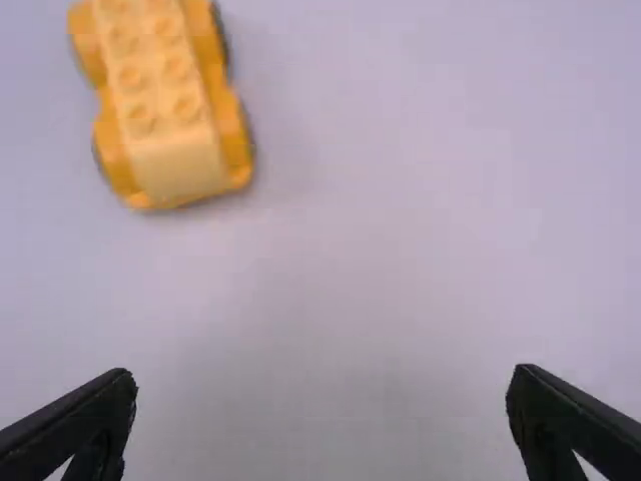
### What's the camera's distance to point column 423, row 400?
Roughly 0.181m

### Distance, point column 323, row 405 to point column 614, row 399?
Roughly 0.148m

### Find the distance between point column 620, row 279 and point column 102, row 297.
Roughly 0.259m

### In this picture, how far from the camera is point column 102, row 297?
Roughly 0.169m

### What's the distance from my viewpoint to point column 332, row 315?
Roughly 0.182m

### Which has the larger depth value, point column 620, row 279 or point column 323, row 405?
Point column 620, row 279

